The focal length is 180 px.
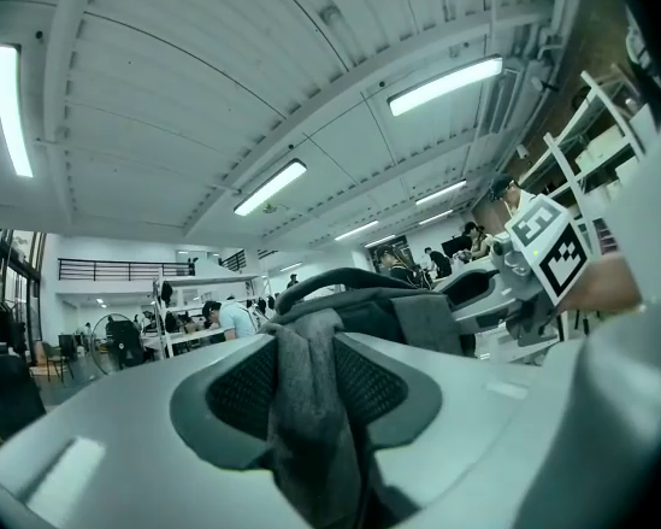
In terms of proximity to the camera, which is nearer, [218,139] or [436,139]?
[218,139]

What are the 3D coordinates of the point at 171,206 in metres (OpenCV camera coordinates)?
(-2.366, -0.834, 2.026)

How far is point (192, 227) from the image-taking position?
2.468 meters

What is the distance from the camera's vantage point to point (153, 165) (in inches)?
49.69

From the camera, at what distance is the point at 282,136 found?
1.452m

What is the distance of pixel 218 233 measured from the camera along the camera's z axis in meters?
3.357

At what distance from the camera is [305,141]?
1.827m

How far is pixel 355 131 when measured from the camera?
1.893 meters

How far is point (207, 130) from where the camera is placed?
1221mm

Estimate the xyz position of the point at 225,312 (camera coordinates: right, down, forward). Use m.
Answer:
(-0.940, 0.459, 1.475)

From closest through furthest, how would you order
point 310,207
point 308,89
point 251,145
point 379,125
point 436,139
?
point 308,89, point 251,145, point 379,125, point 436,139, point 310,207

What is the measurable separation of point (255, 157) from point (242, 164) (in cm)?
23.6

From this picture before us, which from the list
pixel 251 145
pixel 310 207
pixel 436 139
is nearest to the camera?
pixel 251 145

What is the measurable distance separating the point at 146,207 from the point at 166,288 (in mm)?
1280

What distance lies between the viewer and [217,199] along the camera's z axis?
204.4 cm

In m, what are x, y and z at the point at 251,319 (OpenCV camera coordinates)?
(-0.722, 0.527, 1.557)

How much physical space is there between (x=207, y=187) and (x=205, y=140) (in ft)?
2.687

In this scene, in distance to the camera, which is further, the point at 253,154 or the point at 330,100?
the point at 253,154

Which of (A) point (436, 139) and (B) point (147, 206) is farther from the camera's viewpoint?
(A) point (436, 139)

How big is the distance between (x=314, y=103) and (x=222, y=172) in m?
1.401

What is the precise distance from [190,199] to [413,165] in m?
3.606

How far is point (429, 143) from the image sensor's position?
2.458 meters

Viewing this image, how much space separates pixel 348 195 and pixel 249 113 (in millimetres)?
2334
